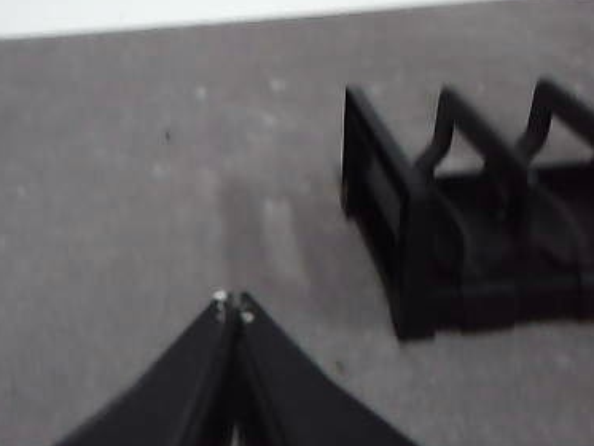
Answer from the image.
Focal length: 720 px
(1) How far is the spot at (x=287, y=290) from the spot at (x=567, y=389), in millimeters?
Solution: About 130 millimeters.
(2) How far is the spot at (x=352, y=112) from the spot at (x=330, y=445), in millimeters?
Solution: About 320 millimeters.
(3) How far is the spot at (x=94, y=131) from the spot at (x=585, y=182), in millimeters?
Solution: About 331 millimeters.
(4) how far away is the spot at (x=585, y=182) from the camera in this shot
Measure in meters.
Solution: The spot at (x=585, y=182) sits about 0.432 meters away.
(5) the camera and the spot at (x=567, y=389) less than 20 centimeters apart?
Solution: No
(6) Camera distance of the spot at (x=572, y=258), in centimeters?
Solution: Estimated at 35.1 centimeters.
